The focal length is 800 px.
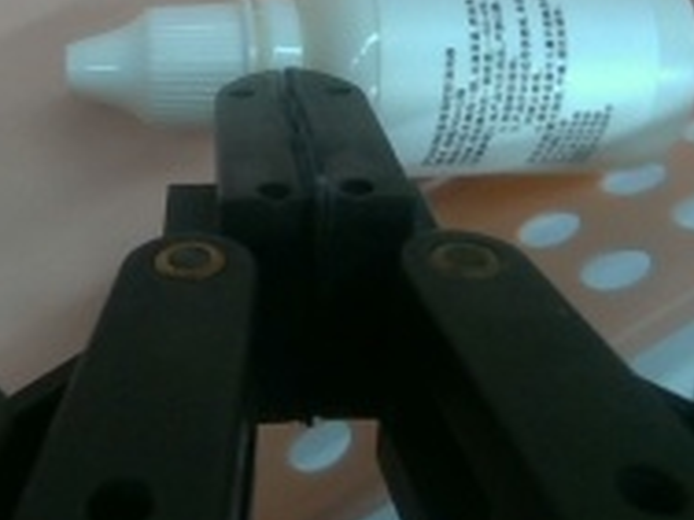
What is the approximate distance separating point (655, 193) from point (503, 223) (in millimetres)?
22

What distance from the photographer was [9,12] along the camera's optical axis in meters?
0.111

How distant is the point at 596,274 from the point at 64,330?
0.273 feet

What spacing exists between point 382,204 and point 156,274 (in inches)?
0.85

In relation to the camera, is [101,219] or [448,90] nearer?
[448,90]

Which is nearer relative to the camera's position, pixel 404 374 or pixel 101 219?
pixel 404 374

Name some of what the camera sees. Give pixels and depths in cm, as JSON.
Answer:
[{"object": "white dropper bottle", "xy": [511, 57], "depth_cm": 10.4}]

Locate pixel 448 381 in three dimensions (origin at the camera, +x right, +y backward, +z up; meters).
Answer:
(0.007, -0.063, -0.009)

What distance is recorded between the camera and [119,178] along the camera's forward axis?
125 mm

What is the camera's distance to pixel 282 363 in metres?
0.078

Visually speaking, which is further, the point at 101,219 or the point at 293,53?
the point at 101,219

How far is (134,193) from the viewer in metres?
0.127

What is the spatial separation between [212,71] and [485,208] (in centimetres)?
5.0

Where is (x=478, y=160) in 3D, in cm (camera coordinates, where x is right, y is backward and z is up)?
(1.7, -11.1, 1.4)

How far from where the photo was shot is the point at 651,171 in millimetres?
125

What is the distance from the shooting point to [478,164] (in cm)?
11.2

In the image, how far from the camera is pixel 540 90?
0.106 meters

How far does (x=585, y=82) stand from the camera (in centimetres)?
10.7
